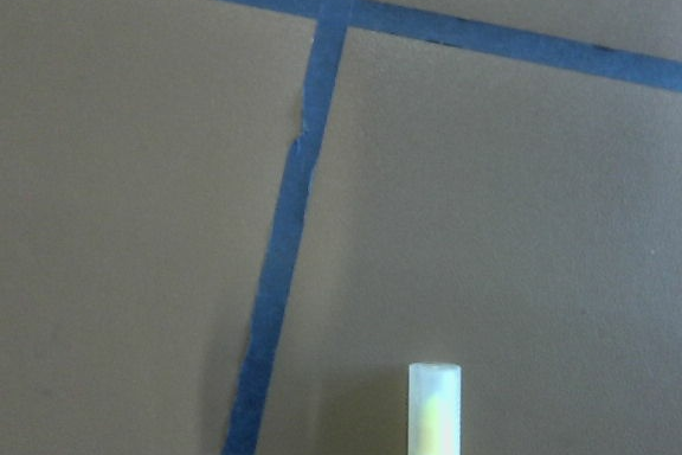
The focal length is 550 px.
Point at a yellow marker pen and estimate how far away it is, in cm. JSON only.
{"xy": [435, 440], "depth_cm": 16.3}
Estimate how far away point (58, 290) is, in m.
0.174
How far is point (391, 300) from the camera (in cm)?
17.5
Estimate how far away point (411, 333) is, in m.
0.174
